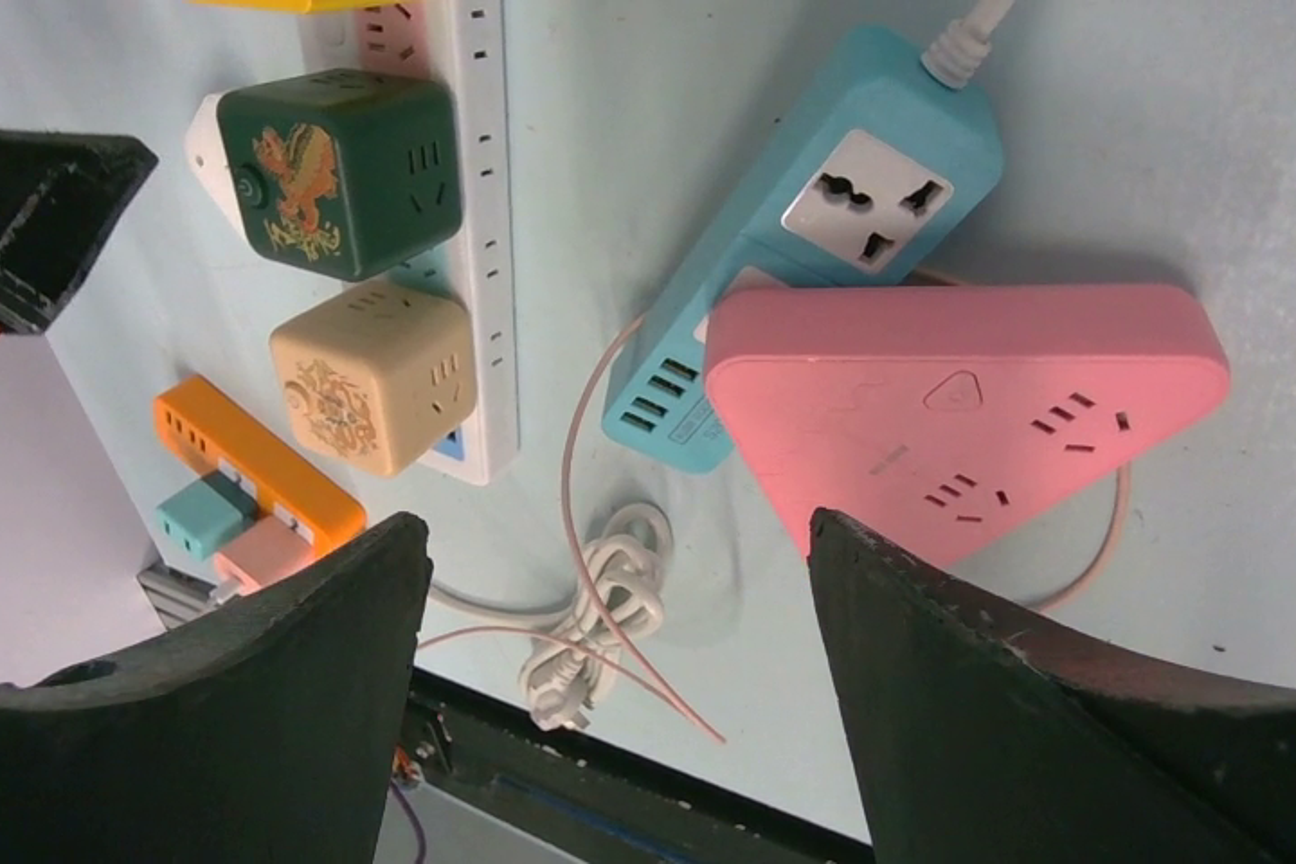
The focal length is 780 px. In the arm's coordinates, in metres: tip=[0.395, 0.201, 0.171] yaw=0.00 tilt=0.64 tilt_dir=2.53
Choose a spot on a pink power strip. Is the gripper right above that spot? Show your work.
Pink power strip: at (929, 409)
Spot straight below the gripper: (782, 358)
Offset right in the picture ≈ 0.038 m
Offset up in the picture ≈ -0.014 m
Picture right, in the arm's axes = (cos(yaw), sin(yaw)) = (cos(0.00), sin(0.00)) = (1.000, 0.000)
Picture up, in the arm's axes = (-sin(yaw), cos(yaw)) = (0.000, 1.000)
Move = offset right · picture right + offset up · picture up = 0.038 · (1.000, 0.000) + (-0.014) · (0.000, 1.000) = (0.038, -0.014) m
New position = tip + move = (0.395, 0.201) + (0.038, -0.014) = (0.433, 0.187) m
Distance to move = √(0.038² + (-0.014)²) = 0.040 m
Lined up (within 0.02 m)? 0.040 ≥ 0.02, so no
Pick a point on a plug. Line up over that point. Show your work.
Plug: at (373, 351)
Spot straight below the gripper: (782, 358)
Offset right in the picture ≈ -0.149 m
Offset up in the picture ≈ -0.027 m
Picture right, in the arm's axes = (cos(yaw), sin(yaw)) = (cos(0.00), sin(0.00)) = (1.000, 0.000)
Picture up, in the arm's axes = (-sin(yaw), cos(yaw)) = (0.000, 1.000)
Move = offset right · picture right + offset up · picture up = -0.149 · (1.000, 0.000) + (-0.027) · (0.000, 1.000) = (-0.149, -0.027) m
New position = tip + move = (0.395, 0.201) + (-0.149, -0.027) = (0.246, 0.174) m
Distance to move = √((-0.149)² + (-0.027)²) = 0.151 m
Lined up before the move (within 0.02 m)? 0.151 ≥ 0.02, so no
